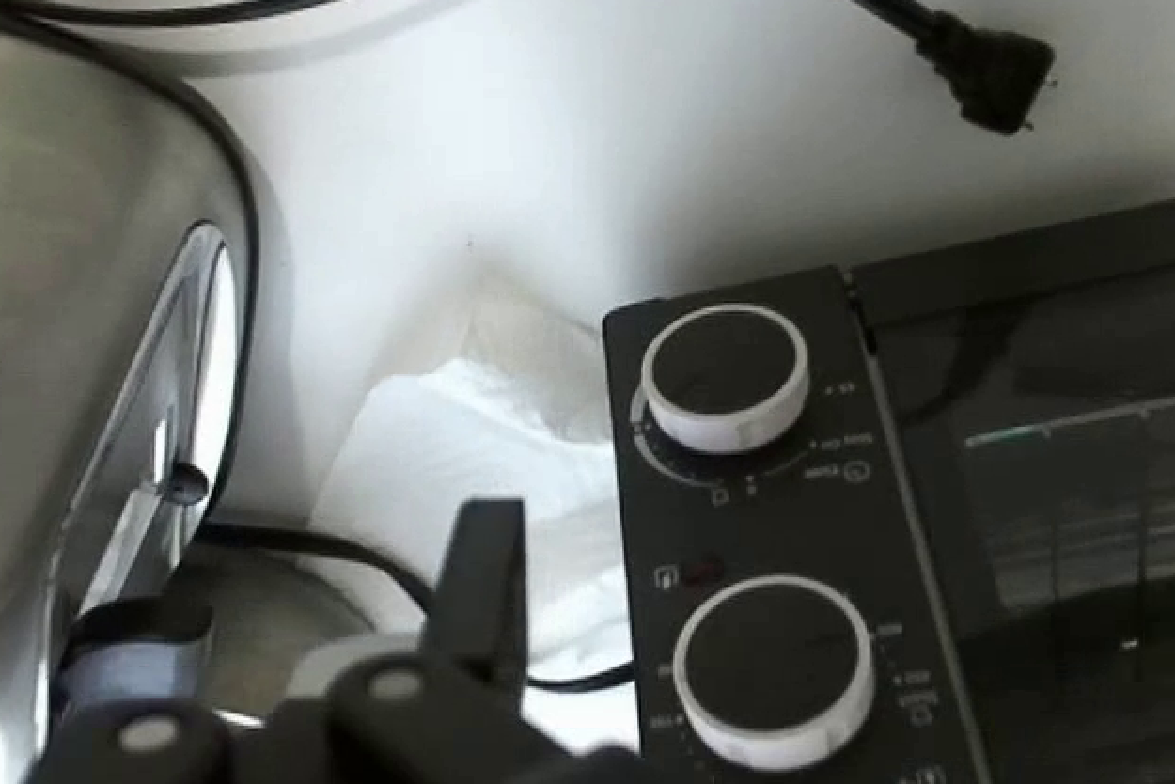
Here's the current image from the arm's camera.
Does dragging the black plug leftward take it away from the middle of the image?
no
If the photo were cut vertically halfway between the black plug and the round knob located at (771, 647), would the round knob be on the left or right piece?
left
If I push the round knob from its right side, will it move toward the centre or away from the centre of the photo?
toward the centre
